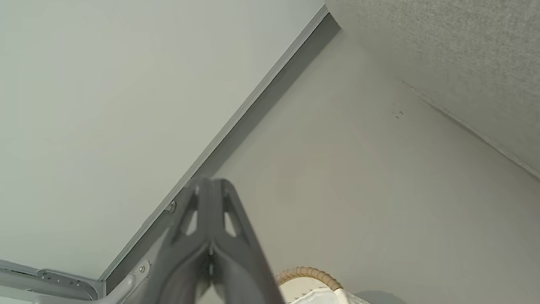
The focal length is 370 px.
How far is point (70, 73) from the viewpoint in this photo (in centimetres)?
61.4

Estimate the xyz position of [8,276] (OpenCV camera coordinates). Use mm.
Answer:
(-592, 287, 745)

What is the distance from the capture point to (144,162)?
2.551 feet

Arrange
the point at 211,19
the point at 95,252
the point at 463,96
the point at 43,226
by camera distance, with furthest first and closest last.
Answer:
the point at 95,252
the point at 43,226
the point at 211,19
the point at 463,96

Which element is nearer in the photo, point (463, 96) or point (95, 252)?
point (463, 96)

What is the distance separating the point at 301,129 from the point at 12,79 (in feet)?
1.773

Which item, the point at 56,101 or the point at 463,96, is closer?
the point at 463,96

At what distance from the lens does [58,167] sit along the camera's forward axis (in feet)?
2.329

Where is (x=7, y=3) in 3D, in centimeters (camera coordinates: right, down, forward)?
(-40.7, -23.6, 51.5)

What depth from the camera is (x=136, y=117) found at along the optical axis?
0.711 m

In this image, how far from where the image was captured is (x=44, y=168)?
700 millimetres

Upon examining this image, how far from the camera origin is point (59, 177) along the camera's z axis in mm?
722

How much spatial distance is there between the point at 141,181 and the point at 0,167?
0.962 feet

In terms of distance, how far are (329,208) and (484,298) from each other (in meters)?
0.240

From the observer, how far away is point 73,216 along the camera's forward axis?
794 millimetres

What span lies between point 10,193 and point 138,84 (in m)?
0.372

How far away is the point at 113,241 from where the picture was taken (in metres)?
0.880

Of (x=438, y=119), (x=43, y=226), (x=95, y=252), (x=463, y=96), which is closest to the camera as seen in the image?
(x=463, y=96)

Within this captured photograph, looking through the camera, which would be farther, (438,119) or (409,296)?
(438,119)

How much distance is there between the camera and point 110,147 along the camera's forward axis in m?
0.728

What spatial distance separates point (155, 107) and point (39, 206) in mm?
353

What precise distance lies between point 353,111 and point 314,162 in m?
0.109

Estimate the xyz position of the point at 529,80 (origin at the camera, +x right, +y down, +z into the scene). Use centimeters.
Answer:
(13.3, -3.7, 21.9)
